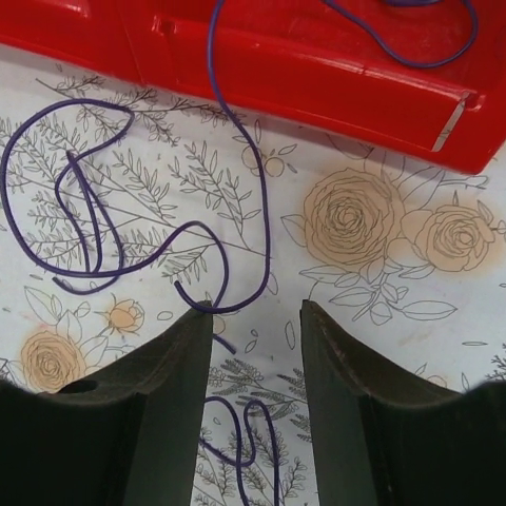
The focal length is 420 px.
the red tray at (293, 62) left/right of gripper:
right
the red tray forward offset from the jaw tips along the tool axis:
1.7 inches
